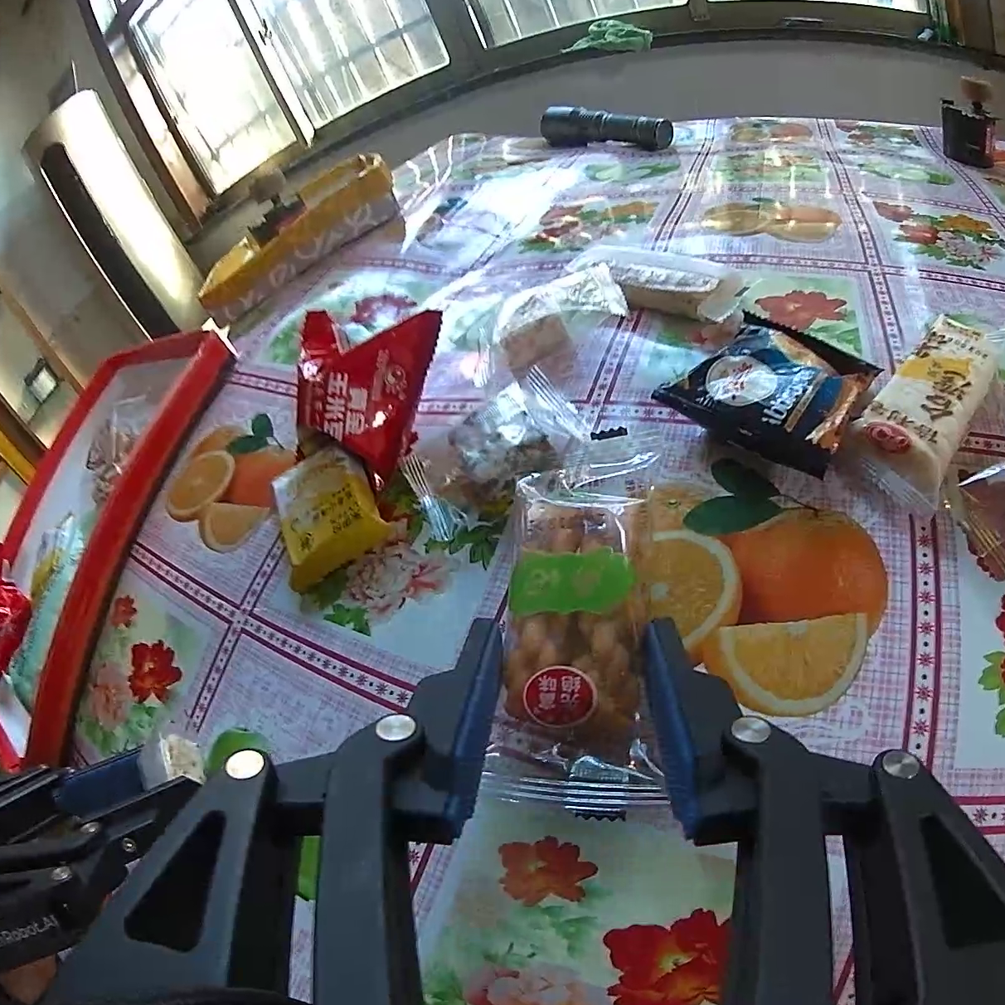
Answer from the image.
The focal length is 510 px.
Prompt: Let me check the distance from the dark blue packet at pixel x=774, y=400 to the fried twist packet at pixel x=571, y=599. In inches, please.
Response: about 3.6 in

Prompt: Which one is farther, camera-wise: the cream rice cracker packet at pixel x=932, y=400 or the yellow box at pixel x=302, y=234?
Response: the yellow box

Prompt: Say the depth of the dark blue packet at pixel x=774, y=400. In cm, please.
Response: about 15.1 cm

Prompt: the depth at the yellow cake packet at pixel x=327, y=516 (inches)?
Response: about 7.2 in

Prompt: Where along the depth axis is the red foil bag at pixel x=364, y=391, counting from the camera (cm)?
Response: about 18.2 cm

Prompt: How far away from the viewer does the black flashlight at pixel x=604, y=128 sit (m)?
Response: about 0.424 m

